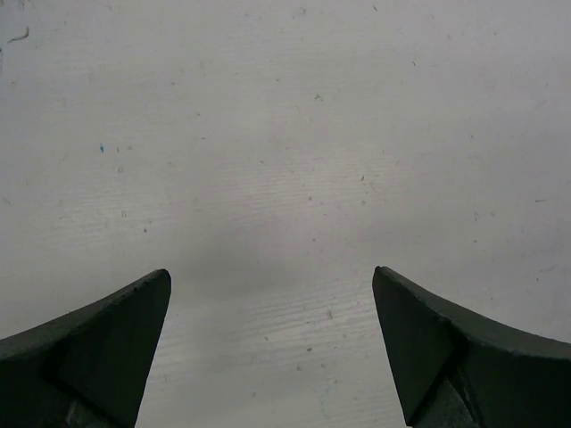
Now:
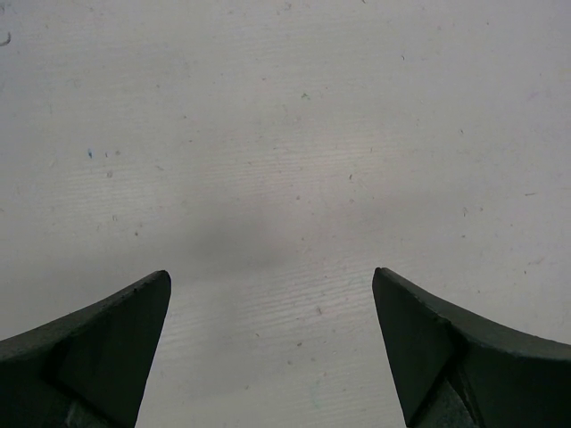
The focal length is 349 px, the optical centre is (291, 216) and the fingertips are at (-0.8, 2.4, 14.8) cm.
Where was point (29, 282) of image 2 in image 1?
[32, 278]
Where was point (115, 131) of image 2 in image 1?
[128, 126]
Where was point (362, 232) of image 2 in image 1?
[374, 234]
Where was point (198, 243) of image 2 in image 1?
[207, 243]
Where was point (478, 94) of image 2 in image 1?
[488, 101]
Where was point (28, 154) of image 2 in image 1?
[39, 147]
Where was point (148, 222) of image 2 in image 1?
[157, 219]
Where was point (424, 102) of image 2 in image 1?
[435, 107]
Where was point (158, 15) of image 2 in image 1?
[176, 15]
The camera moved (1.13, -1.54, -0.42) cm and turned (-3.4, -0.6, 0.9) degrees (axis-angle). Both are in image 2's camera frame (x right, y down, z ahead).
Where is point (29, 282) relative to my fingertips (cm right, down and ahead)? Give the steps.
Same point in image 1: (32, 278)
Lens distortion: small
Without the rotation = (32, 278) rotated by (3.4, 0.6, -0.9) degrees = (41, 260)
Disparity in y = 260 - 282 = -22 px
Pixels from centre = 260 - 216 = 44 px
Depth = (focal length * move down - pixels from centre * move ahead) / disparity = (349 * (-1.54) - 44 * (-0.42)) / (-22) = (-537.46 - (-18.48)) / (-22) = -518.98 / (-22) = 23.6 cm
Right of the camera: about -18.0 cm
Down from the camera: about 4.5 cm
From the fingertips = (right, down, depth) - fingertips = (-18.0, 4.5, 23.6) - (-0.8, 2.4, 14.8) = (-17.2, 2.1, 8.8) cm
Between the fingers? no
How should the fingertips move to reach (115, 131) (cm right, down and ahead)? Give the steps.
Same point in image 1: (128, 126)
Lens distortion: small
Without the rotation = (128, 126) rotated by (3.4, 0.6, -0.9) degrees = (128, 107)
Disparity in y = 107 - 131 = -24 px
Pixels from centre = 107 - 216 = -109 px
Depth = (focal length * move down - pixels from centre * move ahead) / disparity = (349 * (-1.54) - (-109) * (-0.42)) / (-24) = (-537.46 - 45.78) / (-24) = -583.24 / (-24) = 24.3 cm
Right of the camera: about -12.4 cm
Down from the camera: about -6.0 cm
From the fingertips = (right, down, depth) - fingertips = (-12.4, -6.0, 24.3) - (-0.8, 2.4, 14.8) = (-11.6, -8.4, 9.5) cm
Between the fingers? no
